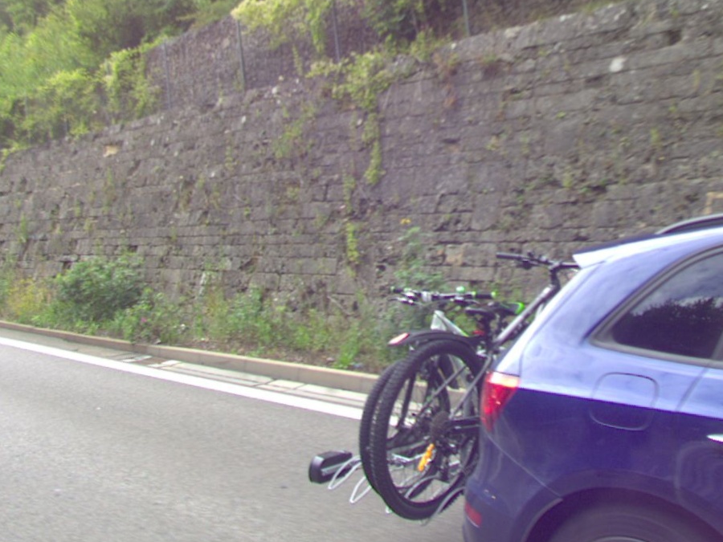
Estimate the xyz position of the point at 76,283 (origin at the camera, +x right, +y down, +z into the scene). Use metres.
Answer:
(-4.94, 0.18, 14.35)

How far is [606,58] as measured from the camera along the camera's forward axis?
797 cm

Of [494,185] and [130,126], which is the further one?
[130,126]

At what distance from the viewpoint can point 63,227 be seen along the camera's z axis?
17024 millimetres

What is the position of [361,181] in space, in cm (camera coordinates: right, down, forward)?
(1, -112, 1036)

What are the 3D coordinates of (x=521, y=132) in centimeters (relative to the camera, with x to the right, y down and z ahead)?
(176, -147, 862)

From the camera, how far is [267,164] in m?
12.0

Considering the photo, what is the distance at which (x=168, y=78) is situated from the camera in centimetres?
1692

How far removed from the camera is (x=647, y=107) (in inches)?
298

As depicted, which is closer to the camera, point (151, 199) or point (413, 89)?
point (413, 89)

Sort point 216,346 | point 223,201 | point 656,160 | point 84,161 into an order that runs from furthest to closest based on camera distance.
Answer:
point 84,161 → point 223,201 → point 216,346 → point 656,160

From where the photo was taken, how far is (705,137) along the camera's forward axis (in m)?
7.13

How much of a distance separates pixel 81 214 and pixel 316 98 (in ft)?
23.8

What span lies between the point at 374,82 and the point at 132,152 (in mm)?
6666

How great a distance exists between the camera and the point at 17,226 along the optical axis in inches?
757

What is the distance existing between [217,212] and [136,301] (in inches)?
90.4

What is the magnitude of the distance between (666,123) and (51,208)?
14.2 meters

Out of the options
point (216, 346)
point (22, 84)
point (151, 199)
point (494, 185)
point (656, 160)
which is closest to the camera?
point (656, 160)

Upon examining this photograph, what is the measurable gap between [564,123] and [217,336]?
5.87 m

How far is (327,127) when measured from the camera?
1114cm

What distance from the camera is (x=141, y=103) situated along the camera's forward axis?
16.4 m

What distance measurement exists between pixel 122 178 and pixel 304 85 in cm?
538

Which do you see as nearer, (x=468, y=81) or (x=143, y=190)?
(x=468, y=81)
